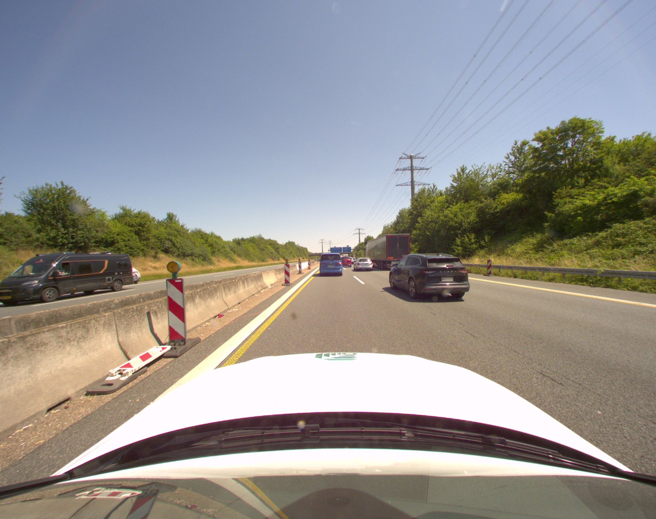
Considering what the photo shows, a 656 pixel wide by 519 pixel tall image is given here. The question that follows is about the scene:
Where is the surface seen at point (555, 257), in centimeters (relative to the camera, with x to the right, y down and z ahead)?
(1441, -15, 1600)

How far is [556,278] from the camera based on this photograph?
1404 cm

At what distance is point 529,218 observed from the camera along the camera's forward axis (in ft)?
84.5

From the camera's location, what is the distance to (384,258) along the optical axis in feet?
94.8

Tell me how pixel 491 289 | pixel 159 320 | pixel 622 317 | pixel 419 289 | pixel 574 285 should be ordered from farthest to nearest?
pixel 574 285 > pixel 491 289 > pixel 419 289 > pixel 622 317 > pixel 159 320

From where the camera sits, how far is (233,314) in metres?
7.07

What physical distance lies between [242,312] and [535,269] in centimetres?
1748

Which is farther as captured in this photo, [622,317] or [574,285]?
[574,285]

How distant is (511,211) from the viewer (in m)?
28.5

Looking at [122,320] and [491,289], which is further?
[491,289]

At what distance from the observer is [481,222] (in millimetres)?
30407

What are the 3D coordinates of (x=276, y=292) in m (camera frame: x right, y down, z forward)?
(-2.24, 1.43, 11.43)

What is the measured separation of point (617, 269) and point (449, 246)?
68.3 feet

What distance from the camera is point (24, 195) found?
2675cm

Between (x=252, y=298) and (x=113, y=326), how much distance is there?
630cm

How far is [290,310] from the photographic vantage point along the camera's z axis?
7.42 metres

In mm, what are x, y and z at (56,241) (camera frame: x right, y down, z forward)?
(-27501, -1839, 26603)

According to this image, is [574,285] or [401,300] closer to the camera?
[401,300]

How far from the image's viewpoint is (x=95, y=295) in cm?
1569

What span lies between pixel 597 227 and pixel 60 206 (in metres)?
48.2

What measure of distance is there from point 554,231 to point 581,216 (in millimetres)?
2463

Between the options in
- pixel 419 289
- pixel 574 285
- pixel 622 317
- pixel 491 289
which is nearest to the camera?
pixel 622 317

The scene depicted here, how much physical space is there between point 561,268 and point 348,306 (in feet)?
44.9
